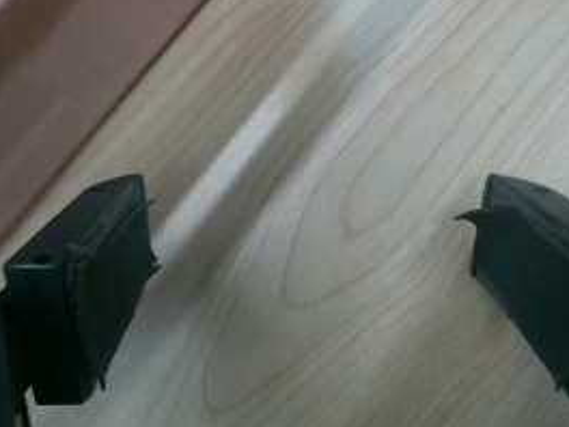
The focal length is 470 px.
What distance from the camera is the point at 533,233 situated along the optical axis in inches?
2.97

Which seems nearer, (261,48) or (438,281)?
(438,281)

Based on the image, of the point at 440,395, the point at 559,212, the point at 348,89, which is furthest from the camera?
the point at 348,89

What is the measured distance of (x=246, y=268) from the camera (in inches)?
4.51

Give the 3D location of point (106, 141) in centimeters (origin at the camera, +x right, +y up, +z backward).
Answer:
(-5.0, 2.0, -12.9)

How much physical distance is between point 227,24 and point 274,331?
0.282 feet

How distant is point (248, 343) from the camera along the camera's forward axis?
0.110m

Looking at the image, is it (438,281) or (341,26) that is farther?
(341,26)

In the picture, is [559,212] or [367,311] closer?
[559,212]

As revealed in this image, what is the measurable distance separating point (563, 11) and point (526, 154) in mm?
40

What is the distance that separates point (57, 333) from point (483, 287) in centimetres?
8.7

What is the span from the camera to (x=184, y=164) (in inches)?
4.89

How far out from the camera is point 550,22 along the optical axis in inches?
4.68

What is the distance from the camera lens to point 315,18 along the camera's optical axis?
0.425 ft

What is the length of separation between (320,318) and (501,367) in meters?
0.040

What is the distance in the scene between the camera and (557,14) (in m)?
0.119

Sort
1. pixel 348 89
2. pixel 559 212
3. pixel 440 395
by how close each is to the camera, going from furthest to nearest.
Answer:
1. pixel 348 89
2. pixel 440 395
3. pixel 559 212

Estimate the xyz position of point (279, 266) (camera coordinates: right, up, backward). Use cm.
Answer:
(-0.1, -1.3, -11.3)

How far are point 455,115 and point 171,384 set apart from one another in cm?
9.5

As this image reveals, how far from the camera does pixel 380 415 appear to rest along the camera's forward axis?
0.102m

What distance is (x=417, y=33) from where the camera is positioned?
0.124 metres

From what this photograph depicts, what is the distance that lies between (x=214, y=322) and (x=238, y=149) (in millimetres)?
44

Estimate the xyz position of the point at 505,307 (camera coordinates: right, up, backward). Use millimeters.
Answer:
(40, -17, -84)
